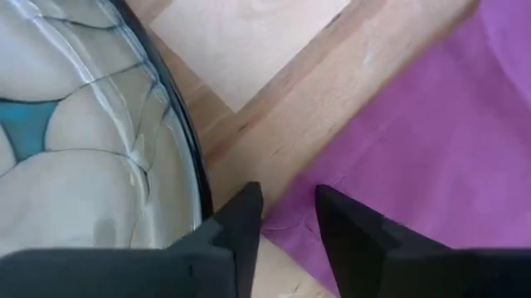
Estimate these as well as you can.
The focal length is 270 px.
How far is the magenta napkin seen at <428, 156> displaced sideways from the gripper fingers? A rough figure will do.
Approximately 5 centimetres right.

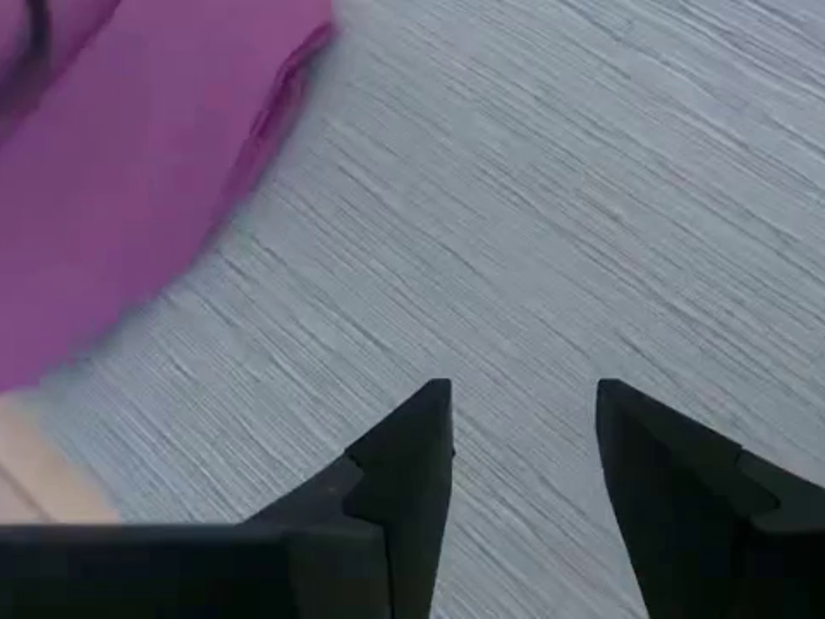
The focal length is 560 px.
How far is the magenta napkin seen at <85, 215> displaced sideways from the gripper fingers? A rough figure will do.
Approximately 21 centimetres left.

